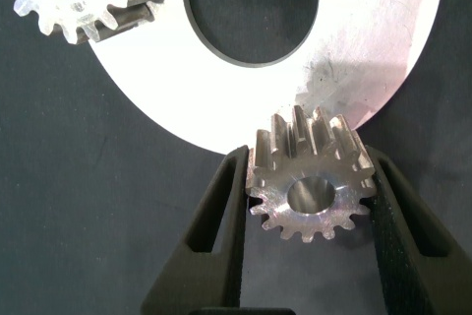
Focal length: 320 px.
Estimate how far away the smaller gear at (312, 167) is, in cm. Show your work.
Actual span ~ 4.8 cm
Endpoints: (305, 241), (319, 109)
Span in pixels = sqrt((319 - 305)**2 + (241 - 109)**2) = 133 px
Depth = focal length * actual span / span in pixels = 320 * 4.8 / 133 = 11.5 cm
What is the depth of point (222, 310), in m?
0.062
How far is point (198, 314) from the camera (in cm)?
6.2
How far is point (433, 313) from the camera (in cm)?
6.4
